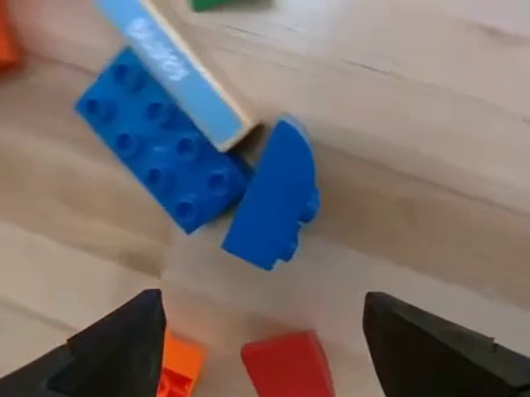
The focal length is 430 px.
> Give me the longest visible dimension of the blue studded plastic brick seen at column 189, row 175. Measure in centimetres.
6.4
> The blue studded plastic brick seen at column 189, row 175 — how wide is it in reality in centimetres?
2.9
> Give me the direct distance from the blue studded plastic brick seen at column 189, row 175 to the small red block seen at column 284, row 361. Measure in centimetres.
8.5
